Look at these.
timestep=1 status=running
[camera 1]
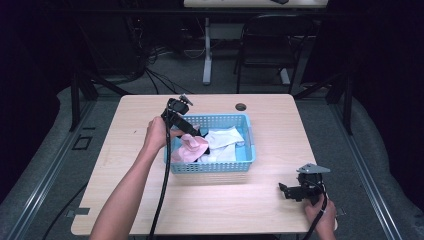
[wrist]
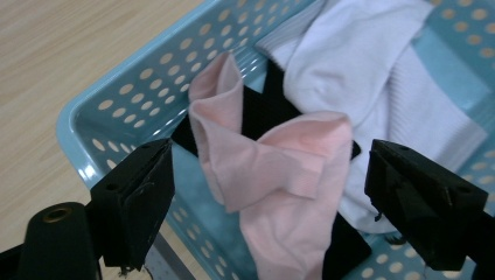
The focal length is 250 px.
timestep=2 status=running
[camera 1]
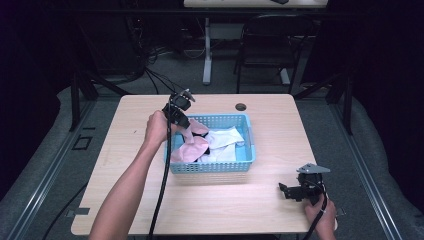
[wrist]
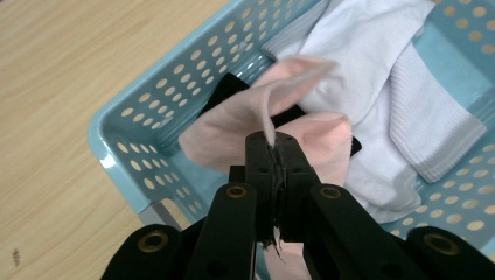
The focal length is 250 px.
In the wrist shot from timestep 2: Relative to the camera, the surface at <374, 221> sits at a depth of 6.2 cm.
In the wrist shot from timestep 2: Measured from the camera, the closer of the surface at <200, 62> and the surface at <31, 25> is the surface at <200, 62>.
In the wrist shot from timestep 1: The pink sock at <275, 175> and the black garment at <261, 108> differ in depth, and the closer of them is the pink sock.
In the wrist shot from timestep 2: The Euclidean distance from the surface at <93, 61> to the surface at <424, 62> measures 31.5 cm.
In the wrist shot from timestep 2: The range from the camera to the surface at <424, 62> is 23.3 cm.
